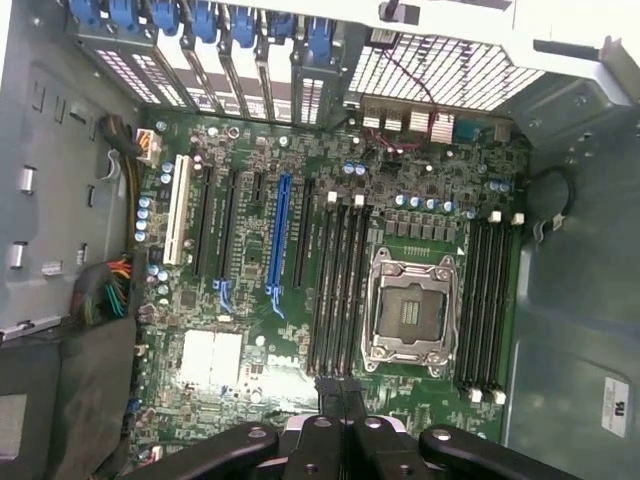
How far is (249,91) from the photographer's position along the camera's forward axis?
26.8 centimetres

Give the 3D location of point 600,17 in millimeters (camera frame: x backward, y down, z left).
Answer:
(-206, -120, -149)

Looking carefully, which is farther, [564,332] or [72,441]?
[564,332]

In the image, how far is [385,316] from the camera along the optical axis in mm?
326

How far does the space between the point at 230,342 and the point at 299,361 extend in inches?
2.29

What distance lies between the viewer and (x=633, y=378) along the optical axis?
0.706ft

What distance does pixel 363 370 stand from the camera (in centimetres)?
32.7

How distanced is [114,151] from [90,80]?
0.048 m

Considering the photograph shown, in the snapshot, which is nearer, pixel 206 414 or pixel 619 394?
pixel 619 394

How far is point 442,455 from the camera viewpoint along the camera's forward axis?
87 millimetres

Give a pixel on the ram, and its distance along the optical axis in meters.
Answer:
(332,320), 0.325 meters

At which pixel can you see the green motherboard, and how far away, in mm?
(249, 300), 321 mm

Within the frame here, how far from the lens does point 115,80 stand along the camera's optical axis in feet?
0.870

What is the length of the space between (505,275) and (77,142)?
33.2 cm

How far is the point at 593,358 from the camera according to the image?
0.247 m

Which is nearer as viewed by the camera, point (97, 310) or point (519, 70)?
point (519, 70)

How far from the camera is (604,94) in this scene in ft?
0.677

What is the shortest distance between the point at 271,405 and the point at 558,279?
9.60 inches

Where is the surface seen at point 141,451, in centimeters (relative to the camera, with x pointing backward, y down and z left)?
(-31.3, 16.6, 14.3)
